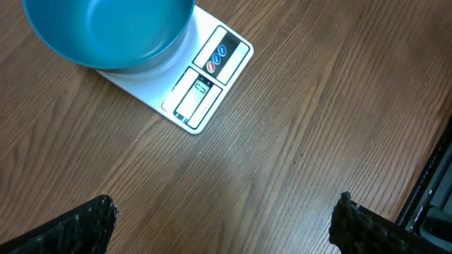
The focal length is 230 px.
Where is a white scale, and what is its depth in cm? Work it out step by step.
Location: (184, 87)
Edges: (147, 104), (208, 13)
Size in pixels = sqrt((208 - 147)^2 + (104 - 13)^2) = 110 px
Physical size ≈ 15.0 cm
Depth = focal length * physical size / size in pixels = 230 * 15.0 / 110 = 31.4 cm
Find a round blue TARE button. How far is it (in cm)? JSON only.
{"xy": [215, 57], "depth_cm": 31.2}
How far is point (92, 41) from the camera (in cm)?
27.6
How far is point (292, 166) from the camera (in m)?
0.324
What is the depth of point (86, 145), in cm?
30.3
